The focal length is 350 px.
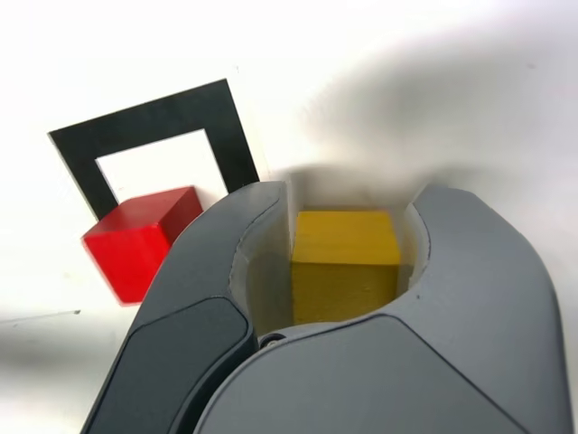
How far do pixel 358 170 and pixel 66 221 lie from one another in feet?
0.542

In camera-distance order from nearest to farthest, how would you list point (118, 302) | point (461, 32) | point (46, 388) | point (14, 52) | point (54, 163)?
point (461, 32) → point (14, 52) → point (54, 163) → point (118, 302) → point (46, 388)

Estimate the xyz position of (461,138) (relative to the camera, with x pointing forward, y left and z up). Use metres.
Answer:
(0.156, -0.078, 0.035)

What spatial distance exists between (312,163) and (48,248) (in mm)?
168

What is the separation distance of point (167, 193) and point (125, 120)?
0.040 meters

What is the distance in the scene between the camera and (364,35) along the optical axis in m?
0.141

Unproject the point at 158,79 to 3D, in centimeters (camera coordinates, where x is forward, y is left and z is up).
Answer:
(15.8, 5.7, 6.2)

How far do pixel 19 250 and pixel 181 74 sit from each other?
157mm

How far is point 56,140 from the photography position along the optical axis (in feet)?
0.582

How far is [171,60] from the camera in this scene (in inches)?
6.04

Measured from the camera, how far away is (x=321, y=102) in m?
0.155

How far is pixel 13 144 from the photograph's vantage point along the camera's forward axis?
18.1cm

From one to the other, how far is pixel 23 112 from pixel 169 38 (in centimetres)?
8.6

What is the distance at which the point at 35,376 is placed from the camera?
27.5 cm

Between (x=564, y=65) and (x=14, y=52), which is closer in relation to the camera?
(x=564, y=65)

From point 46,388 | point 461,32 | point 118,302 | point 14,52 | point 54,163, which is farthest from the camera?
point 46,388

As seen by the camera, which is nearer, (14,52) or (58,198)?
(14,52)

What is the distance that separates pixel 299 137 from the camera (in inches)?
6.44

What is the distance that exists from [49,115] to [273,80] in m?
0.113

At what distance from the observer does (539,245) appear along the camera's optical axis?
17.6 centimetres

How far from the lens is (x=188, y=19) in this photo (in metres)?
0.145

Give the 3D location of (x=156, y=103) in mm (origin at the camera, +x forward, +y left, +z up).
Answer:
(163, 60, 53)

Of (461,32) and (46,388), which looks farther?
(46,388)
